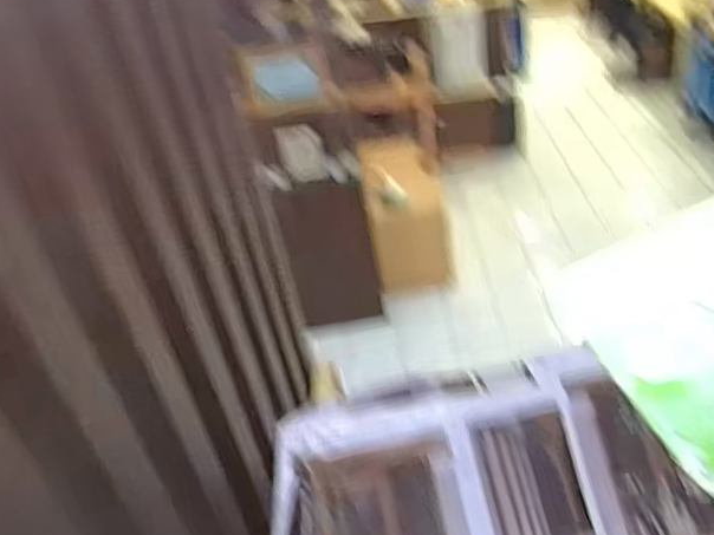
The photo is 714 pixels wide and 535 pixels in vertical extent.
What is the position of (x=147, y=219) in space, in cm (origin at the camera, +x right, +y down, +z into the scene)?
(-37.3, -8.8, 134.3)

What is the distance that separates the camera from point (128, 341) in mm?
1181

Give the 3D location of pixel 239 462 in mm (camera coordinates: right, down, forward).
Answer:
(-265, 454, 1692)

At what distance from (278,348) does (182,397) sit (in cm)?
101.3

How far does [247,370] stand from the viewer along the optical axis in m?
1.919

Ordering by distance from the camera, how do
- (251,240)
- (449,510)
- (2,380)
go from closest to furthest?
1. (2,380)
2. (449,510)
3. (251,240)

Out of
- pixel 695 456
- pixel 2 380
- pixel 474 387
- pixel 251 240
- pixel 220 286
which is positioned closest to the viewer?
pixel 695 456

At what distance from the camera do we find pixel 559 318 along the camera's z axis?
1.025ft

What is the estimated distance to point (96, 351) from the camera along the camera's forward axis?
1.078 meters

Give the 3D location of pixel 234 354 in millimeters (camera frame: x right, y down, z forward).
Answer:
(-297, 220, 1822)

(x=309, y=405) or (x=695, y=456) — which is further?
(x=309, y=405)

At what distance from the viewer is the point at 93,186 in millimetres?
1144

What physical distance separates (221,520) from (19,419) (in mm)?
710

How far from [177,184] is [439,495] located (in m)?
1.140

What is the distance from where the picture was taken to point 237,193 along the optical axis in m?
2.113

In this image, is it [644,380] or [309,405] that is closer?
[644,380]

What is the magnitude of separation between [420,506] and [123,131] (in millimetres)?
1313

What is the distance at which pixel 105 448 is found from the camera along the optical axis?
41.36 inches

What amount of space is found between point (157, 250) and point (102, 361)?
31.1 centimetres

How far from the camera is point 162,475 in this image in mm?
1228

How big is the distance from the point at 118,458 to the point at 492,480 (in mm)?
1255

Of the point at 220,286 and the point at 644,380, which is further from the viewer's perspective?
the point at 220,286

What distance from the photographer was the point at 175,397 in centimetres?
133.8
